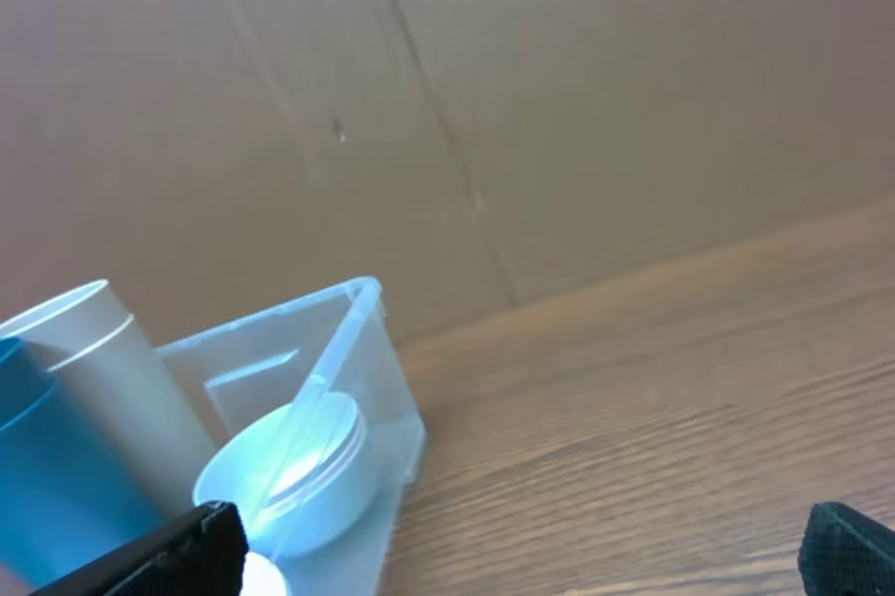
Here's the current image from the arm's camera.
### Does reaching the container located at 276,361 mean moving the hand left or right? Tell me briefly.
The answer is left.

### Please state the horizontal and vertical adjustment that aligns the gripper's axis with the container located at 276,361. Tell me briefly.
You'd move 20.1 cm to the left and 16.2 cm down.

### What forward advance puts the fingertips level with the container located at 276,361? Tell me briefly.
The container located at 276,361 is 35.8 cm ahead.

